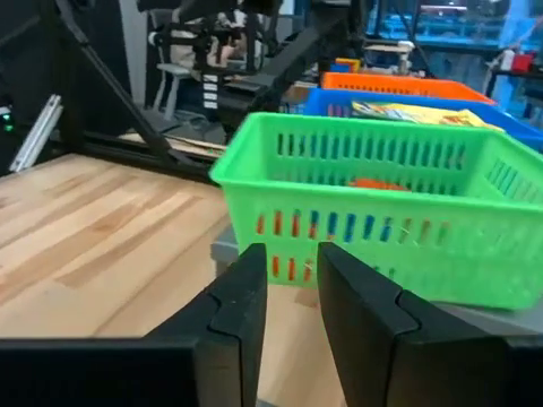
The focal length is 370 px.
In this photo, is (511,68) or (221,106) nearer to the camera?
(221,106)

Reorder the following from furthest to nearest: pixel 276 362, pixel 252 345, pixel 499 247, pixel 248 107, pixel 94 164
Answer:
pixel 94 164 → pixel 248 107 → pixel 276 362 → pixel 499 247 → pixel 252 345

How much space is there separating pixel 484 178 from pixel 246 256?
186 mm

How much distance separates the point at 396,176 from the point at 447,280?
0.094 meters

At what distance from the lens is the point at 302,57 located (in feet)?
1.878

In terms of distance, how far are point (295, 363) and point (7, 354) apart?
295mm

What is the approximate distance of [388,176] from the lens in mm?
244

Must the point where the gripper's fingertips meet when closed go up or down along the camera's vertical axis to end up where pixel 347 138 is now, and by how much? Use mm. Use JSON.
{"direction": "up", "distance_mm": 60}

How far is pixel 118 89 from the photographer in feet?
1.977

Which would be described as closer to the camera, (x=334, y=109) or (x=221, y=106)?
(x=334, y=109)

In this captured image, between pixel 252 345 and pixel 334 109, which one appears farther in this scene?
pixel 334 109

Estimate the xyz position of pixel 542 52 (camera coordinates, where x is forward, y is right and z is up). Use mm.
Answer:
(3046, 2226, 1241)

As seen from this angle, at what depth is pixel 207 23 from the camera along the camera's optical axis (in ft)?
5.688

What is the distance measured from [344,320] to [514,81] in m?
4.227

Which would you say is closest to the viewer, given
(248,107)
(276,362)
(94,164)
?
(276,362)

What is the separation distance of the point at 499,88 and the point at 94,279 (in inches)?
168.21

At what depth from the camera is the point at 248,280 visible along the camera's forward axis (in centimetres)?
7.9

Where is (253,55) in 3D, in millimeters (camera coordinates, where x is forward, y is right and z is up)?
(1758, -84, 704)

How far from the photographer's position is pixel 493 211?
0.465 feet

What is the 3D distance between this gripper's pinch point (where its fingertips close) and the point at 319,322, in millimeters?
254

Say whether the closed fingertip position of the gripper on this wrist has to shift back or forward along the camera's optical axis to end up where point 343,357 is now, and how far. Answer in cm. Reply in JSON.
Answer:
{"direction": "back", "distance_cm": 2.3}

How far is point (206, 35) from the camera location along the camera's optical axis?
1.747m

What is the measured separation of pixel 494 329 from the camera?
16.2cm

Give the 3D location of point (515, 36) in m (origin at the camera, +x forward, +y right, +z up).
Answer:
(3.319, 2.186, 1.496)

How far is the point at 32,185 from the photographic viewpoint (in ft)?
1.829

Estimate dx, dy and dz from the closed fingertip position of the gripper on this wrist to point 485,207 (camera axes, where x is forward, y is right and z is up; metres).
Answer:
(0.032, 0.073, 0.016)

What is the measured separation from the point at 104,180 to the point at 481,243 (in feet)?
1.879
